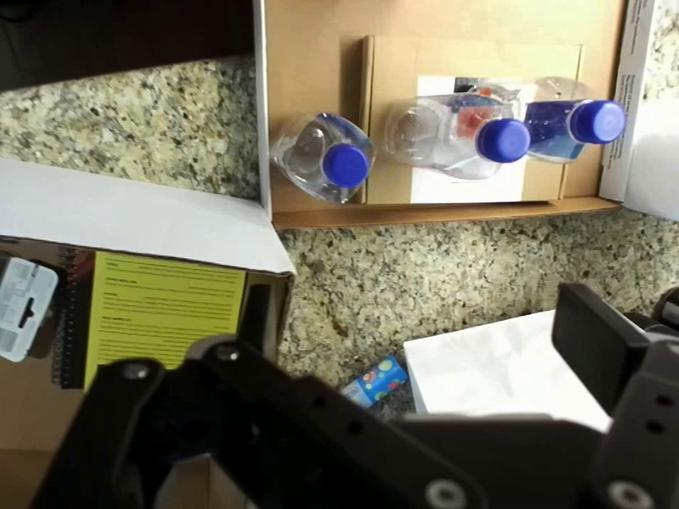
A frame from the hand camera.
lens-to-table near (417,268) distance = 0.600 metres.
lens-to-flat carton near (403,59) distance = 0.502 metres.
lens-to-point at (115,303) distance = 0.478 metres.
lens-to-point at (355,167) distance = 0.360 metres.
